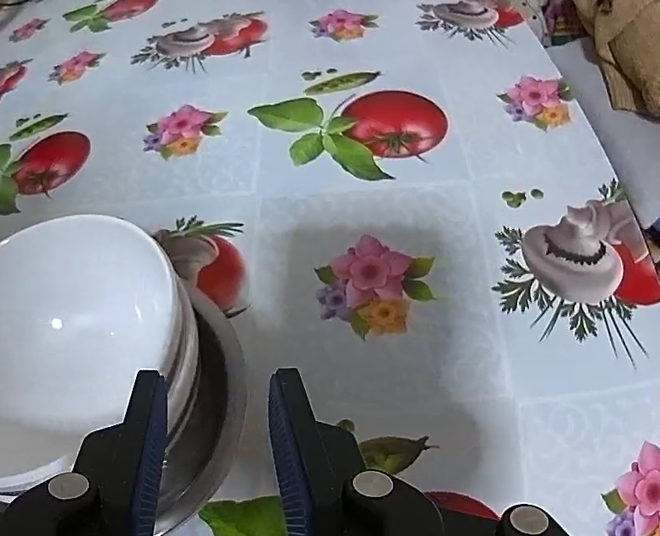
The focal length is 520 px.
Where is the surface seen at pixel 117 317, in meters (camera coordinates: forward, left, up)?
(0.180, 0.078, -0.019)

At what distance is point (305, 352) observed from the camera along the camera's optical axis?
23.8cm

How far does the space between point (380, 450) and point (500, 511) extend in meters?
0.059

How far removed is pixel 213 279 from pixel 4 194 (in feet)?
0.635

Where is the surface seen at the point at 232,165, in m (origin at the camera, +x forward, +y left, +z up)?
(0.313, 0.059, 0.064)

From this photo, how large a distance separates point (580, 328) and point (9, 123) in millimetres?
450

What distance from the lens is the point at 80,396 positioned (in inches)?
6.66

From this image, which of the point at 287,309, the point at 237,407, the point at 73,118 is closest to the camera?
the point at 237,407

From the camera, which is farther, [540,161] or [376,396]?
[540,161]

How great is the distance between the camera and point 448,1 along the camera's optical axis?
414 millimetres

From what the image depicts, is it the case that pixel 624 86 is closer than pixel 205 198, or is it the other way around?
pixel 205 198

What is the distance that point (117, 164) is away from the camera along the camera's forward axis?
32.7 centimetres

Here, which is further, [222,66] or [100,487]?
[222,66]

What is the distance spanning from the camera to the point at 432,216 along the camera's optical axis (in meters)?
0.277

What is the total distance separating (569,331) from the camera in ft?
0.758

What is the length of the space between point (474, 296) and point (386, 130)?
0.413 feet

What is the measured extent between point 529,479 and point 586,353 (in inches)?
2.58

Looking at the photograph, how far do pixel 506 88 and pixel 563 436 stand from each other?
23.5 cm

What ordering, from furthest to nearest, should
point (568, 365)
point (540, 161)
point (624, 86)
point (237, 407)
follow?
point (624, 86) > point (540, 161) > point (568, 365) > point (237, 407)

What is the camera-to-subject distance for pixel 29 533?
5.8 cm

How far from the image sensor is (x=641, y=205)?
0.514 metres

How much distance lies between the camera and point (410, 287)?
0.830ft

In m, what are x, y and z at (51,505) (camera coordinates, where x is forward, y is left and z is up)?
(0.065, 0.040, -0.037)
